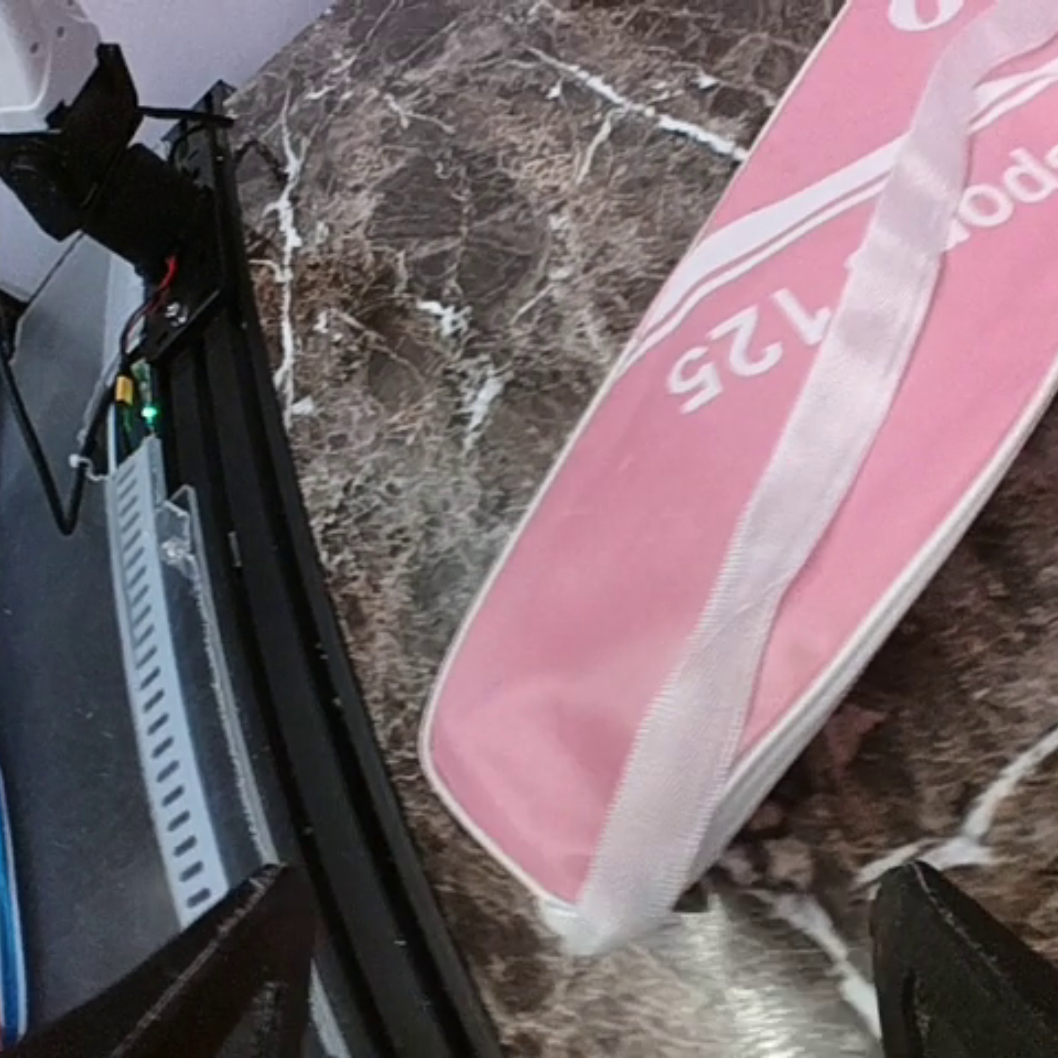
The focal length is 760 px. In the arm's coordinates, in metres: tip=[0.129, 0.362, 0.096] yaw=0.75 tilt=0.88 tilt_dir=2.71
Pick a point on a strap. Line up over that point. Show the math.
Strap: pixel (686, 739)
Spot straight below the gripper: (703, 874)
Gap right in the image ≈ 0.000 m
Gap up in the image ≈ 0.028 m
Image right, in the arm's axes = (cos(yaw), sin(yaw)) = (cos(0.75), sin(0.75)) = (0.732, 0.682)
Image up, in the arm's axes = (-sin(yaw), cos(yaw)) = (-0.682, 0.732)
Move = gap right · image right + gap up · image up = 0.000 · (0.732, 0.682) + 0.028 · (-0.682, 0.732) = (-0.019, 0.020) m
Target = tip + move = (0.129, 0.362) + (-0.019, 0.020) = (0.110, 0.382) m
Distance to move = √((-0.019)² + 0.020²) = 0.028 m
Lined up before moving (within 0.02 m)? 0.028 ≥ 0.02, so no
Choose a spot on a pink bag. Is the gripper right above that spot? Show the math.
Pink bag: pixel (838, 373)
Spot straight below the gripper: (703, 874)
Gap right in the image ≈ 0.037 m
Gap up in the image ≈ 0.102 m
Image right, in the arm's axes = (cos(yaw), sin(yaw)) = (cos(0.75), sin(0.75)) = (0.732, 0.682)
Image up, in the arm's axes = (-sin(yaw), cos(yaw)) = (-0.682, 0.732)
Move = gap right · image right + gap up · image up = 0.037 · (0.732, 0.682) + 0.102 · (-0.682, 0.732) = (-0.042, 0.100) m
Target = tip + move = (0.129, 0.362) + (-0.042, 0.100) = (0.087, 0.462) m
Distance to move = √((-0.042)² + 0.100²) = 0.108 m
Lined up (within 0.02 m)? 0.108 ≥ 0.02, so no
